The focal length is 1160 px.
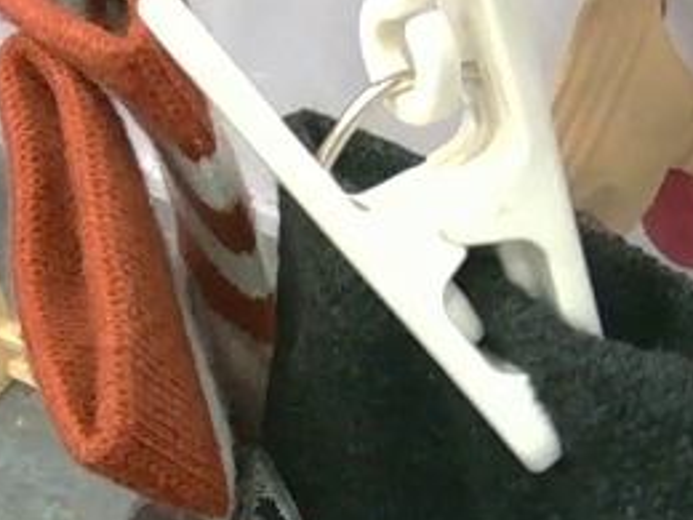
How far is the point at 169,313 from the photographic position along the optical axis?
115 mm

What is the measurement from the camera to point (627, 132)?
562mm

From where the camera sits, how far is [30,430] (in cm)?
66.4

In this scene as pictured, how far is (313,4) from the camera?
672 mm

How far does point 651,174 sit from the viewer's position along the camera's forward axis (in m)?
0.582

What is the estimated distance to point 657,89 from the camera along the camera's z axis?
0.555 meters

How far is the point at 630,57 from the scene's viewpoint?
54.5cm
